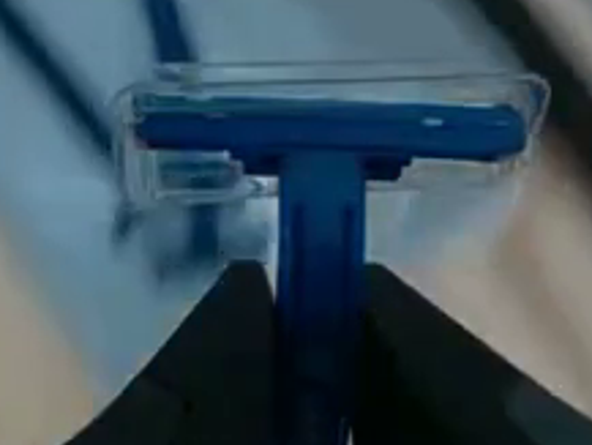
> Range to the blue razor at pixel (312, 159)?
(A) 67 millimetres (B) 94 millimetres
B
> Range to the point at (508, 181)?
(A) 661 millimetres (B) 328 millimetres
B
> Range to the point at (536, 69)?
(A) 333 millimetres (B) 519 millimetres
A
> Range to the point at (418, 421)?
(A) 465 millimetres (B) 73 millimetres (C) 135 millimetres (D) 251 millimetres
B
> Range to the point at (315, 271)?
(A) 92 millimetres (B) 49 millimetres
A
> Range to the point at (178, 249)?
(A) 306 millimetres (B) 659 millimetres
A
